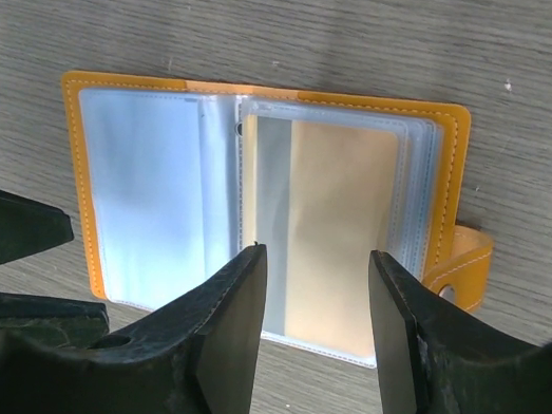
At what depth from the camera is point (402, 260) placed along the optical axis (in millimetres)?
155

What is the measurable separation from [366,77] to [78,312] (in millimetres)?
116

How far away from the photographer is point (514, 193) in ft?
0.468

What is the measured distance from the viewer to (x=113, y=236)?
0.676 feet

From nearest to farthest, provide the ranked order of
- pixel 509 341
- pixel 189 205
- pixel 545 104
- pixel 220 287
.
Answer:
pixel 509 341
pixel 220 287
pixel 545 104
pixel 189 205

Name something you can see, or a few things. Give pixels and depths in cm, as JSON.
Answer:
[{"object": "light blue card", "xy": [141, 198], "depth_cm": 19.3}]

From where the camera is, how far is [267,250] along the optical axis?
0.572ft

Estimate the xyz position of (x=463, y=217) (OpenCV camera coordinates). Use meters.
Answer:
(0.065, 0.003, 0.151)

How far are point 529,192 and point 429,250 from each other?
3.8 cm

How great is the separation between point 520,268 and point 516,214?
20 mm

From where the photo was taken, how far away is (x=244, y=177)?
171 millimetres

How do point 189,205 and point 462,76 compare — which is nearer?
point 462,76

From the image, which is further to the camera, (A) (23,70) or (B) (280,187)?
(A) (23,70)

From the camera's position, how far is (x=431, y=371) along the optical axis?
63 millimetres

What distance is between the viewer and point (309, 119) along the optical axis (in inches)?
6.02

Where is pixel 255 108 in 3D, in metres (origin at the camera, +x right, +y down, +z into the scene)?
(-0.007, -0.034, 0.161)

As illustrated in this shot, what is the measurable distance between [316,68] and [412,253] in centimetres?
7.2

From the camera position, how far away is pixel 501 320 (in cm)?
15.7
